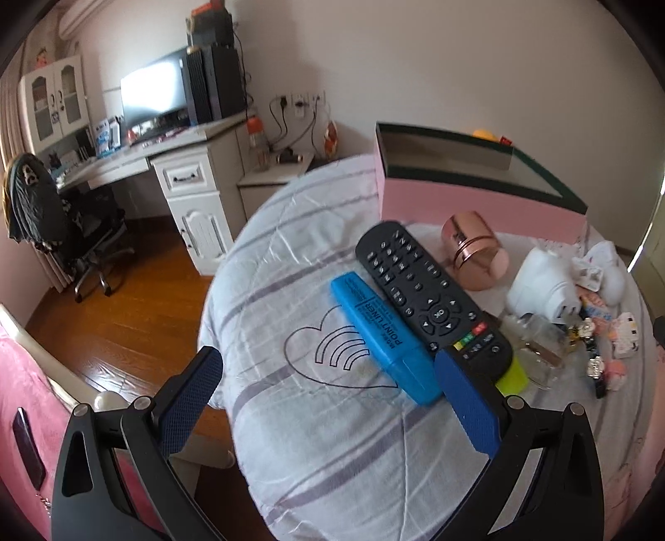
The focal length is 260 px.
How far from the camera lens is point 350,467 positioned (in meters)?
0.097

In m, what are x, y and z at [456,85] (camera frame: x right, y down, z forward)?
(0.658, -0.955, 0.907)

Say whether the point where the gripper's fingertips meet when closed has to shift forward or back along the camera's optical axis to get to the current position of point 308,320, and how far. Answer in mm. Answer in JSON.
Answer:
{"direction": "forward", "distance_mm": 32}

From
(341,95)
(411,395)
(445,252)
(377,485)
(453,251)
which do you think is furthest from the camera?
(341,95)

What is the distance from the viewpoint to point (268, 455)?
0.356 feet

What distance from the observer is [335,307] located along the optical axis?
6.66 inches

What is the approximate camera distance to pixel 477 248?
158 mm

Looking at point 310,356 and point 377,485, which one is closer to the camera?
point 377,485

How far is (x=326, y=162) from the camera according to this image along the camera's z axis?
1227 millimetres

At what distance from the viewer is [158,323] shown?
3.373 feet

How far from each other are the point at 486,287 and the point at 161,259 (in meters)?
1.669

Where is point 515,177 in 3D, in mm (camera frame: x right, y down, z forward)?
(352, -181, 357)

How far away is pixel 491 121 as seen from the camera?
0.994 meters

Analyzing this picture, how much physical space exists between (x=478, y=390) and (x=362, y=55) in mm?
1365

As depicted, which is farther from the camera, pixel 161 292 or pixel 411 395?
pixel 161 292

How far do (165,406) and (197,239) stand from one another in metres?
1.172

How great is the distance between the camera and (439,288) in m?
0.151

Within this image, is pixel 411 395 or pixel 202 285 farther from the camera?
pixel 202 285

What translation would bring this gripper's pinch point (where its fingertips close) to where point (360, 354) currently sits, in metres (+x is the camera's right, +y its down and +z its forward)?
(0.020, 0.012, 0.013)

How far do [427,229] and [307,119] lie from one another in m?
1.197

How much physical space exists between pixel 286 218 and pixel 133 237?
2035 mm

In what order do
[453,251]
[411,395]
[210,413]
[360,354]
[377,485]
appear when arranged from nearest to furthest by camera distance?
[377,485] < [411,395] < [360,354] < [453,251] < [210,413]

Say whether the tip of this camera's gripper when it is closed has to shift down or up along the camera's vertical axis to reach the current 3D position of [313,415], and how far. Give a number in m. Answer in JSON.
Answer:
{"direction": "down", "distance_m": 0.039}

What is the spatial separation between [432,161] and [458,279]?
11.43 inches

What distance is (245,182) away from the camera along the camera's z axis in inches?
41.26

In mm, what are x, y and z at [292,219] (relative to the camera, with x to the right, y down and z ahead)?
(-34, -55, 251)

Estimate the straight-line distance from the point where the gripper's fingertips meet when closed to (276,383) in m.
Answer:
0.039
